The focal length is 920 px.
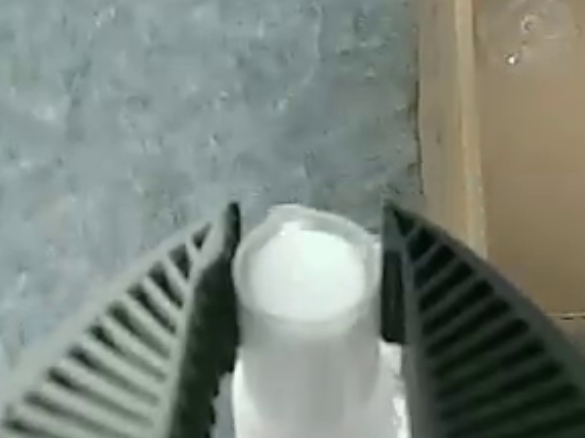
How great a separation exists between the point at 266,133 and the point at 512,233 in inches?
3.52

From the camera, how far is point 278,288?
124 millimetres

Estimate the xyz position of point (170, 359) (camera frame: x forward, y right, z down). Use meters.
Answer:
(0.104, -0.013, 0.015)

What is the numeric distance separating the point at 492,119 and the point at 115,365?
0.238 meters

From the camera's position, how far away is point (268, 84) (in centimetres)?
31.5

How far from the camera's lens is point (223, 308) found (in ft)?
0.400

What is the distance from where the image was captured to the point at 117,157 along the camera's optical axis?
302mm

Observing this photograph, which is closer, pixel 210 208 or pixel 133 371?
pixel 133 371

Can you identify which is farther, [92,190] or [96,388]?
[92,190]

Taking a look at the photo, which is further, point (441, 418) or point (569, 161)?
point (569, 161)

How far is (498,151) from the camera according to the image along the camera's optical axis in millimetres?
314

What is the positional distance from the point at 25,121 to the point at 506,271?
164mm

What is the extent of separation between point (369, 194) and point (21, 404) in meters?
0.215

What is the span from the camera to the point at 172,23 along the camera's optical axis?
319mm

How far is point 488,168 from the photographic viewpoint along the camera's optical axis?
31.1cm

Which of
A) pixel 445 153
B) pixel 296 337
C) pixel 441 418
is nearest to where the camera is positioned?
pixel 441 418

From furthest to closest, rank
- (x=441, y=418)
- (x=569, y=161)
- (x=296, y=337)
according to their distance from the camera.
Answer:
(x=569, y=161)
(x=296, y=337)
(x=441, y=418)

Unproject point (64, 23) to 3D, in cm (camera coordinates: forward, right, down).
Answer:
(31.6, -7.8, -6.7)

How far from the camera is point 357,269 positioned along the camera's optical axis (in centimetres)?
12.6

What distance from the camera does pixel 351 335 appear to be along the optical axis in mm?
125

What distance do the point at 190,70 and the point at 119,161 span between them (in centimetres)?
4.0

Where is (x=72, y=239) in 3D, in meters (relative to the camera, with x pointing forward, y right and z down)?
(0.292, -0.068, 0.006)
